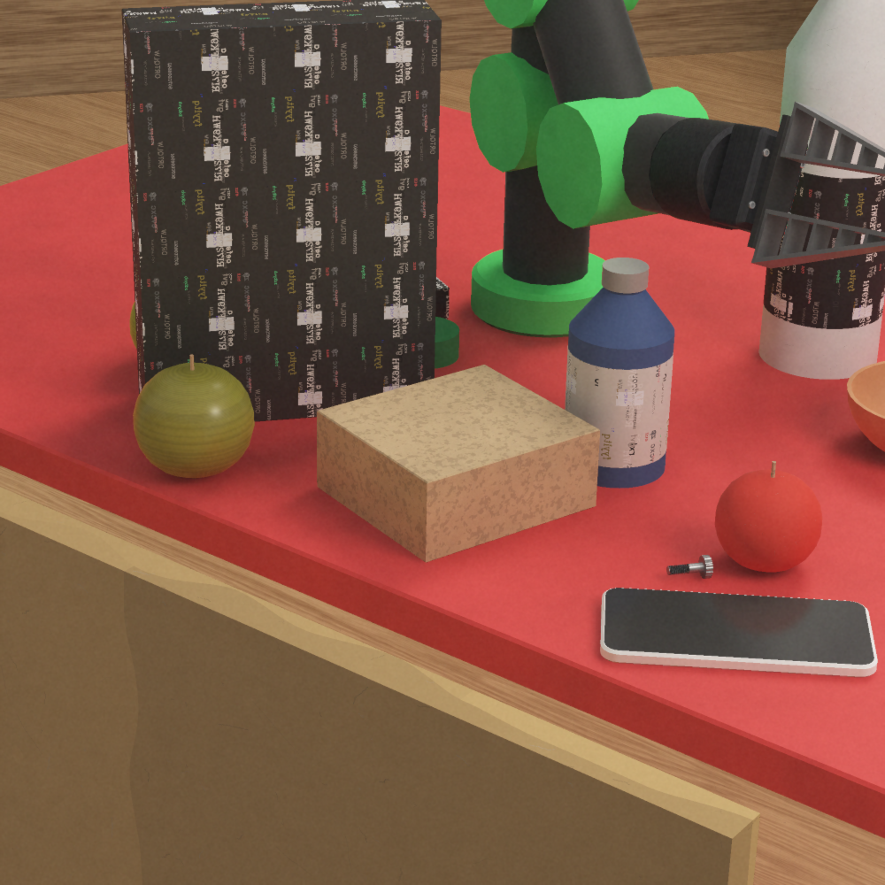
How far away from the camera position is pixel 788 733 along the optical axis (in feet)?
3.858

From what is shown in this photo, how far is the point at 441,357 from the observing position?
62.99 inches

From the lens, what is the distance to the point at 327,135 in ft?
4.707

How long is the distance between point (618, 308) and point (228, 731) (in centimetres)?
54.2

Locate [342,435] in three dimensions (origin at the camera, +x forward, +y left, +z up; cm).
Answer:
(138.3, 6.4, 0.4)

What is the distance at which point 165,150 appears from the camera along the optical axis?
141.4cm

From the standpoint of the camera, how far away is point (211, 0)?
4.374 m

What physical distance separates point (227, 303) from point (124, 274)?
31.1 centimetres

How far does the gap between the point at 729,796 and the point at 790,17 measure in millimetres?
2871

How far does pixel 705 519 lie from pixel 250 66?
413 mm

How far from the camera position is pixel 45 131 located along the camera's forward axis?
13.638 feet

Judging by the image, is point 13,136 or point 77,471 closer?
point 77,471

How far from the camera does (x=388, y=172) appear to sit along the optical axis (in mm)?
1455

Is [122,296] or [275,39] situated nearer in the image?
[275,39]

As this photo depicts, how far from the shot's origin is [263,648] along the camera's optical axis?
2.977 ft

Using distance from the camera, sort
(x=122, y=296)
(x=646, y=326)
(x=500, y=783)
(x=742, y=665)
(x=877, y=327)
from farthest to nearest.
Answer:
(x=122, y=296), (x=877, y=327), (x=646, y=326), (x=742, y=665), (x=500, y=783)

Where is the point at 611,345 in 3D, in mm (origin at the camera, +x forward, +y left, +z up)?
(1392, -108, 62)
